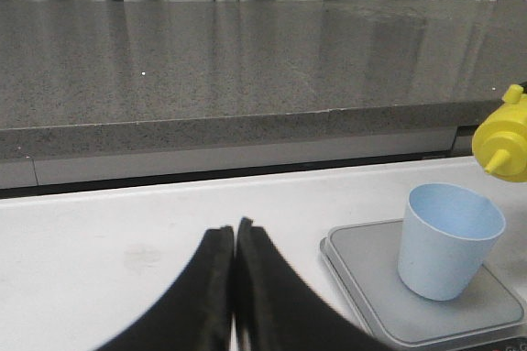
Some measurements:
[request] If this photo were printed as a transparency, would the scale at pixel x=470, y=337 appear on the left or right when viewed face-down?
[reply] Left.
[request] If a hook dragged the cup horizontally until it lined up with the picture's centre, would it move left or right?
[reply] Left.
